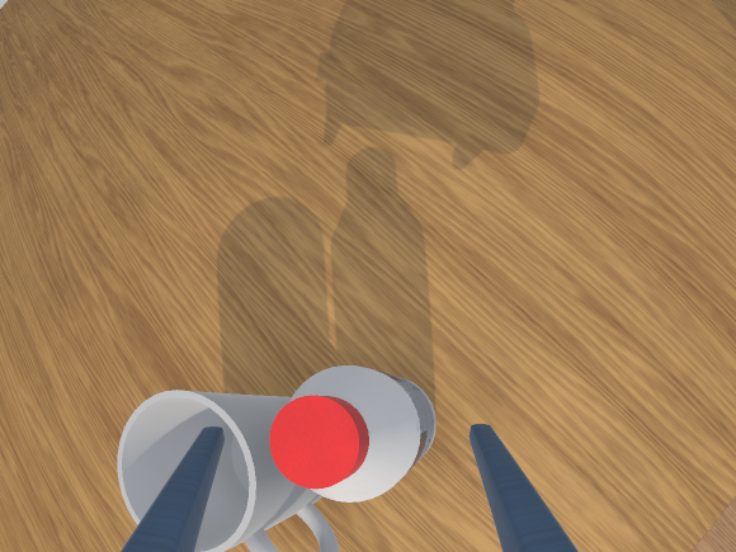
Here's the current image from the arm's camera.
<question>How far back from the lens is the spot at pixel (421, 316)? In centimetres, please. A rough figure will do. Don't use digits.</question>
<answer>twenty-six centimetres</answer>
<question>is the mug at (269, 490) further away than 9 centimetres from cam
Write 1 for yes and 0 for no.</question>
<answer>1</answer>
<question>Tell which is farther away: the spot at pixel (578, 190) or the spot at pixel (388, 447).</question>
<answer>the spot at pixel (578, 190)</answer>
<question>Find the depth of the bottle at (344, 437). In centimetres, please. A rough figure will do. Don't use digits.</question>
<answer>thirteen centimetres</answer>
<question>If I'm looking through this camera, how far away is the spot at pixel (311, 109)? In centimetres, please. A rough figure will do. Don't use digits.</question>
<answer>thirty-two centimetres</answer>
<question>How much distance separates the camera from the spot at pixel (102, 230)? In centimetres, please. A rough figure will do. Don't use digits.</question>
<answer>thirty-four centimetres</answer>
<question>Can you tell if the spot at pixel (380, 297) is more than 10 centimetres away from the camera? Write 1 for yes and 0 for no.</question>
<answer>1</answer>
